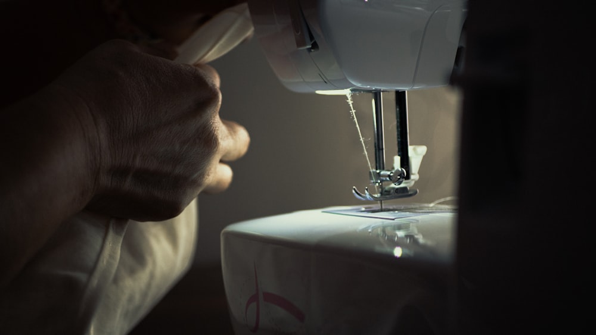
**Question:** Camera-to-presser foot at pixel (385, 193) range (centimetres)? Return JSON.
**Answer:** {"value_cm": 41.8}

